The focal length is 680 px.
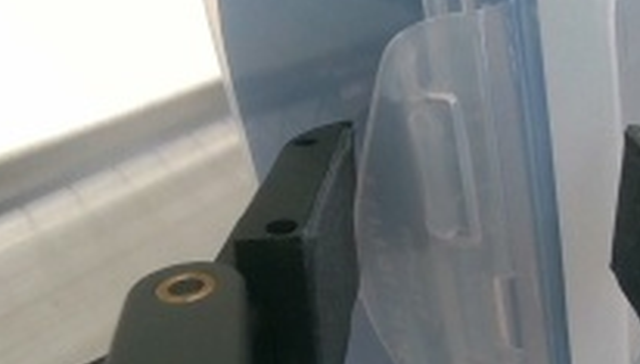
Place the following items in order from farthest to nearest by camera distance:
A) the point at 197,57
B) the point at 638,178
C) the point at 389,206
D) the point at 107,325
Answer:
the point at 197,57 > the point at 107,325 > the point at 389,206 > the point at 638,178

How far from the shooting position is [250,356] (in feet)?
0.23

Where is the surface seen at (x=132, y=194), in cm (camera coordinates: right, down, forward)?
(-9.9, 0.7, 38.9)

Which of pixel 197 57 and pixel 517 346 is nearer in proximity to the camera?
pixel 517 346

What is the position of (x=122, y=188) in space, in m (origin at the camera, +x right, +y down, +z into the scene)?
(-0.104, 0.004, 0.391)

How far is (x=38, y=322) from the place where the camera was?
12.76 inches

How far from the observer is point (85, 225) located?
0.37 meters

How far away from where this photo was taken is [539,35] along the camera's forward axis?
98mm

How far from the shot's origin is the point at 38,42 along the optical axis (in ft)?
1.59

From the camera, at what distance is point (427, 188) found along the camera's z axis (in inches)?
4.64

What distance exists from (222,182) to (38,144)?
4.09 inches

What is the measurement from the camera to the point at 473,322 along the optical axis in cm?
12.2

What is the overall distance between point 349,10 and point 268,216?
0.05m

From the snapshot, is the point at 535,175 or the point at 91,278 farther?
the point at 91,278

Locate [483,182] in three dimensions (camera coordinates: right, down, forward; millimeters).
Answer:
(27, 0, 108)

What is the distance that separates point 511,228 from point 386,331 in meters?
0.05

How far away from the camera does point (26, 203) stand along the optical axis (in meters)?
0.38

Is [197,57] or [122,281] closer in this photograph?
[122,281]

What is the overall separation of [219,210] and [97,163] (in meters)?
0.08

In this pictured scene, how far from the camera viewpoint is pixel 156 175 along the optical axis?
40.2 centimetres

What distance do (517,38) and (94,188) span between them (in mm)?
327

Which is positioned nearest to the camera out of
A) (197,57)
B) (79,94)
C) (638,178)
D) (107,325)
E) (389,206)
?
(638,178)

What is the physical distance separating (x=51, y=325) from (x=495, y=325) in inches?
10.09
